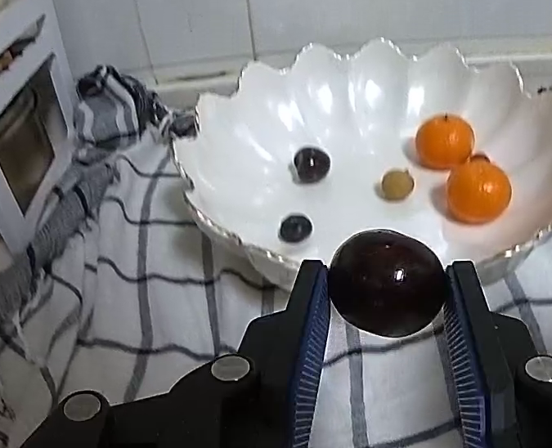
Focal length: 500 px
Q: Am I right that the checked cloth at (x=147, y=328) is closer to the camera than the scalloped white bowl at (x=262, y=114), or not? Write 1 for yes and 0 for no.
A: 1
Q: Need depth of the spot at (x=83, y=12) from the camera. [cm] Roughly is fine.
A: It's about 43 cm away.
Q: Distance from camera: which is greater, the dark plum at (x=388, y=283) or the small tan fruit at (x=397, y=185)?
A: That's the small tan fruit.
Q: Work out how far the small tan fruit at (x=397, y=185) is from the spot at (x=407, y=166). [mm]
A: It comes to 44 mm.
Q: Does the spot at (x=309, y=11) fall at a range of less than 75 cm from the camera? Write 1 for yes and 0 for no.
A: 1
